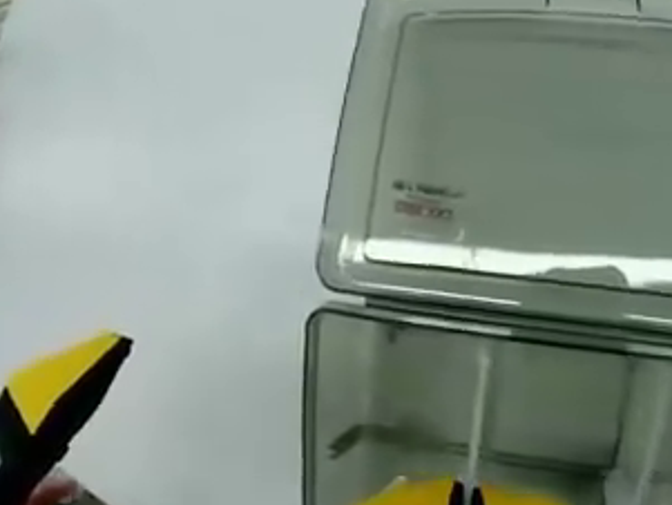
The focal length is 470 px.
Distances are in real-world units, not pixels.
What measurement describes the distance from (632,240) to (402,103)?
0.292 feet

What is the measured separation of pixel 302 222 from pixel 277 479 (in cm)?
12.5

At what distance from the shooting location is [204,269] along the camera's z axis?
0.781ft

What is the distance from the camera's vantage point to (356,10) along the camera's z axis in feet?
0.653

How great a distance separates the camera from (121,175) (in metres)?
0.280

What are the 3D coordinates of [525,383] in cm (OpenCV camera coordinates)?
(6.8, 4.8, 15.8)

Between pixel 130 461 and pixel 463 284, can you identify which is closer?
pixel 463 284

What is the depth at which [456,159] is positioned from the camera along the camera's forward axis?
0.148m

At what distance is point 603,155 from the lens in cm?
12.6

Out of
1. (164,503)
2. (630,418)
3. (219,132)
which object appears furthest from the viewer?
(164,503)

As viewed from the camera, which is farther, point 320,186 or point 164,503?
point 164,503

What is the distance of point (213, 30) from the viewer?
0.245 meters

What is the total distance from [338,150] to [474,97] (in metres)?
0.049

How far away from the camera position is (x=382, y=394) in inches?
7.32

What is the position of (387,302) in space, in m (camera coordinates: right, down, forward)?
(0.016, 0.015, 0.144)

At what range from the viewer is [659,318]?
0.107 m

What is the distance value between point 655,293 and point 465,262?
5.9cm

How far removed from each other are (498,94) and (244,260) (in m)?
0.137

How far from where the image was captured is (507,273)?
135mm

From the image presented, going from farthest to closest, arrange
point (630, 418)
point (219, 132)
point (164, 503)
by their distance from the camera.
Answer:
1. point (164, 503)
2. point (219, 132)
3. point (630, 418)

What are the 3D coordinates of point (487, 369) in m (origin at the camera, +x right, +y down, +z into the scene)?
(0.055, 0.044, 0.165)

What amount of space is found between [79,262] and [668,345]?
34.4 cm

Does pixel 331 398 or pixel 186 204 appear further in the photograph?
pixel 186 204
